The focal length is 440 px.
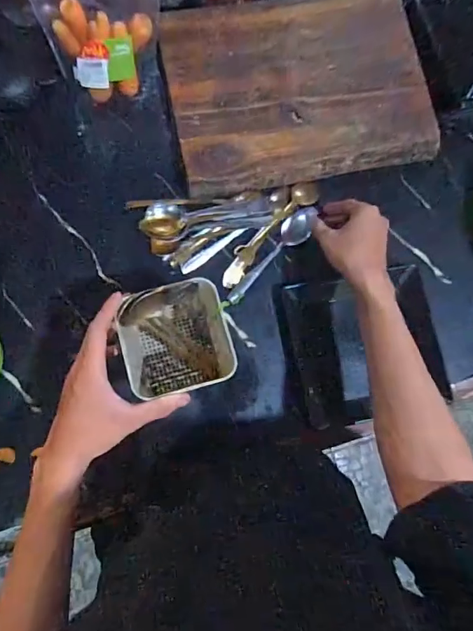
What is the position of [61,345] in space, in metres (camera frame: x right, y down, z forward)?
(-0.239, 0.041, 0.587)

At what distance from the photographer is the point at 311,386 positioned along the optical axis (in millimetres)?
609

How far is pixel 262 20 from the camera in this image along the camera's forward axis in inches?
26.35

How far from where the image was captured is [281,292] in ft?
2.05

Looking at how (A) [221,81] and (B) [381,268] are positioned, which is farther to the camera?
(A) [221,81]

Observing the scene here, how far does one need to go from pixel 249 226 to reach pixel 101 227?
0.21m

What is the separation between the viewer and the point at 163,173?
649mm

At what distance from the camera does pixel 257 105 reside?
643mm

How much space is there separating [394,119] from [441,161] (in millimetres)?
97

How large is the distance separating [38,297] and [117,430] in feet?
0.87

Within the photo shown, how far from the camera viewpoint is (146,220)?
0.59 m

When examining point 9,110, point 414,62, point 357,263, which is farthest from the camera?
point 414,62

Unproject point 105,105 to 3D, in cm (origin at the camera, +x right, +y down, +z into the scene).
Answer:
(-19.3, -30.7, 64.5)

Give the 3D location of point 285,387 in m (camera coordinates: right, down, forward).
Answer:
(0.065, 0.098, 0.609)

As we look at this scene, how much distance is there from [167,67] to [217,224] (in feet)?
0.77

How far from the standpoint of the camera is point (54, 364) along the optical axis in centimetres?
58.2

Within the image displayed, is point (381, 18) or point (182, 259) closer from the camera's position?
point (182, 259)

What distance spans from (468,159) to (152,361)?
560mm

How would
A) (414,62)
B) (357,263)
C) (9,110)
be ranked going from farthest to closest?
(414,62), (9,110), (357,263)

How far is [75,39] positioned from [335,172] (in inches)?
15.34

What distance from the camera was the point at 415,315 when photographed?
0.64 m

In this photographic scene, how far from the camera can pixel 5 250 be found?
0.59m
